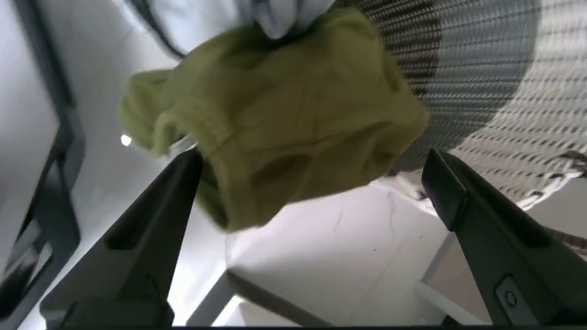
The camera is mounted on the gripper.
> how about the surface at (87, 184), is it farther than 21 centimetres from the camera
yep
